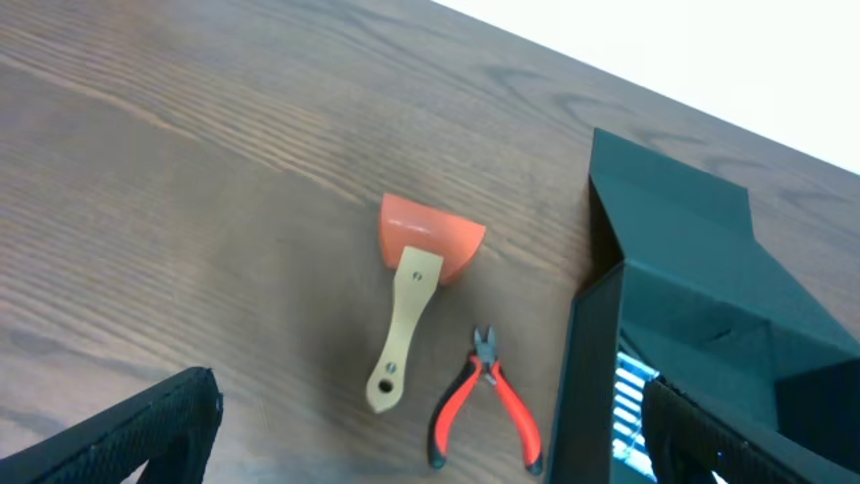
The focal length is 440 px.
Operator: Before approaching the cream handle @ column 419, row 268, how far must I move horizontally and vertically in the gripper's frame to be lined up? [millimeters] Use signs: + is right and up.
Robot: [-11, -99]
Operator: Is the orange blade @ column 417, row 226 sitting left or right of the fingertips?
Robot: left
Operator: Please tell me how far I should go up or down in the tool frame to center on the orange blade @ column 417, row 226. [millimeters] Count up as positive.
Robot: -80
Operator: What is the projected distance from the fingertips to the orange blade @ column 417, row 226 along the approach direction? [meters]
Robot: 0.272
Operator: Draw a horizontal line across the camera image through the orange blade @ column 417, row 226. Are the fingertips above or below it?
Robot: below
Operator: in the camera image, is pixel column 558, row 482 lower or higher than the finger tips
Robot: lower
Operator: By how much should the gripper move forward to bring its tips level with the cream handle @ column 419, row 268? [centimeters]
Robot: 23.3
